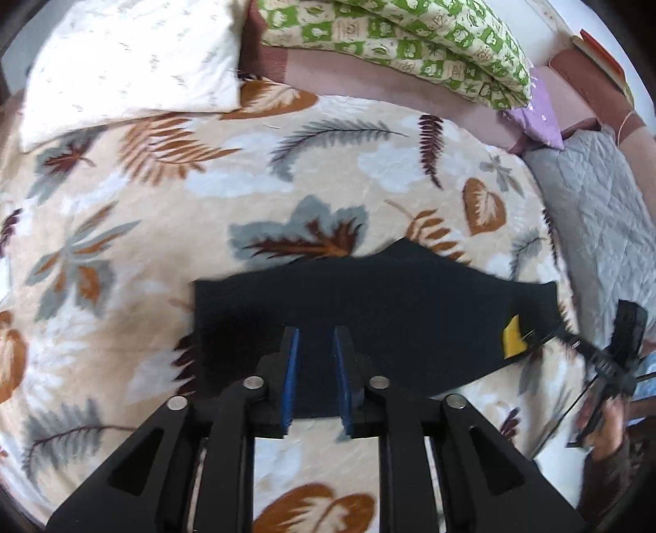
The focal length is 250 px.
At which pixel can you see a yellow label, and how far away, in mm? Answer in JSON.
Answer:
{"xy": [515, 340], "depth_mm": 261}

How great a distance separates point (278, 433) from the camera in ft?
0.21

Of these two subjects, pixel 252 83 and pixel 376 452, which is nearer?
pixel 376 452

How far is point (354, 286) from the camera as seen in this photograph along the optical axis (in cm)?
22.1

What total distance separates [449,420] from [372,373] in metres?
0.03

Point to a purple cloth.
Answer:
(541, 115)

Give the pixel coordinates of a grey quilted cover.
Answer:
(595, 205)

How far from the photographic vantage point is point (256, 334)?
184 mm

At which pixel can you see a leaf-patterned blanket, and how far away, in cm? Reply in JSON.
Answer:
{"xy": [205, 205], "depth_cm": 23.8}

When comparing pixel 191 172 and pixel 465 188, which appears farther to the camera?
pixel 465 188

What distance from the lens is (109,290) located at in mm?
177

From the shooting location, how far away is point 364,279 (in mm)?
226

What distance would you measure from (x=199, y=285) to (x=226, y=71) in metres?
0.28

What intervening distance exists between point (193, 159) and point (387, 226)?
0.24m

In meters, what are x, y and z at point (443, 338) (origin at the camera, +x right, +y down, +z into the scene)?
(0.138, 0.074, 0.240)

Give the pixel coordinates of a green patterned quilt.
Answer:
(410, 41)

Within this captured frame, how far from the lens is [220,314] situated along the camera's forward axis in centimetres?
18.2

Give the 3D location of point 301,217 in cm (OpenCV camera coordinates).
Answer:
(-1.4, -5.3, 26.1)

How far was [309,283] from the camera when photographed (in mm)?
209

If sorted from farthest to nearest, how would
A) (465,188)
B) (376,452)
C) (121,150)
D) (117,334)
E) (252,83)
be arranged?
(465,188)
(252,83)
(121,150)
(376,452)
(117,334)

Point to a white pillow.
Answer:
[123,62]

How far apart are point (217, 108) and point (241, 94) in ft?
0.19

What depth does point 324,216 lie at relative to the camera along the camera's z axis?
0.27 metres
